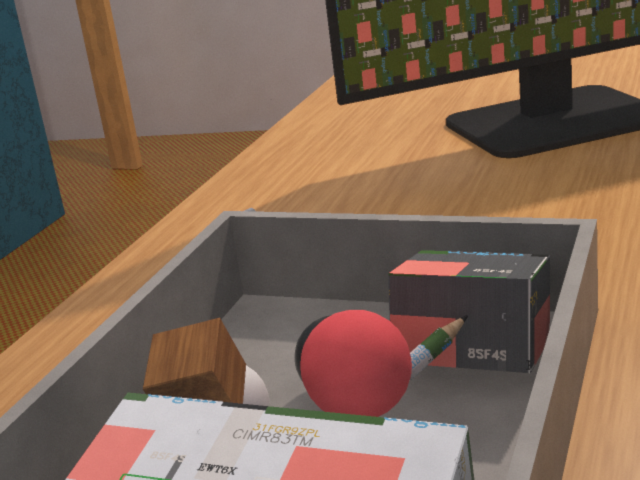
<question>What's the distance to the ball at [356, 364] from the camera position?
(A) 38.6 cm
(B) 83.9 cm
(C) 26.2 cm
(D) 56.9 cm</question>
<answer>D</answer>
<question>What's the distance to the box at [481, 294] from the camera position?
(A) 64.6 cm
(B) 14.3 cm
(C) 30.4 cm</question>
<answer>A</answer>
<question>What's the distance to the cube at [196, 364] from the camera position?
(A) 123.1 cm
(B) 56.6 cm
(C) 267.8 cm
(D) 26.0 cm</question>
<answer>B</answer>
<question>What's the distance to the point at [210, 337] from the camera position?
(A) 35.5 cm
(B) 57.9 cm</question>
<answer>B</answer>
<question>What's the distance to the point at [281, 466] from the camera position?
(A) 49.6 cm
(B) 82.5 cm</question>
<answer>A</answer>
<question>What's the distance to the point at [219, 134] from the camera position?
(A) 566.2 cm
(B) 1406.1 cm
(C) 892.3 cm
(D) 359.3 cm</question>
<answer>D</answer>
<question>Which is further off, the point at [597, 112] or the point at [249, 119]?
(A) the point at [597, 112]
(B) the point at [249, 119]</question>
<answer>B</answer>
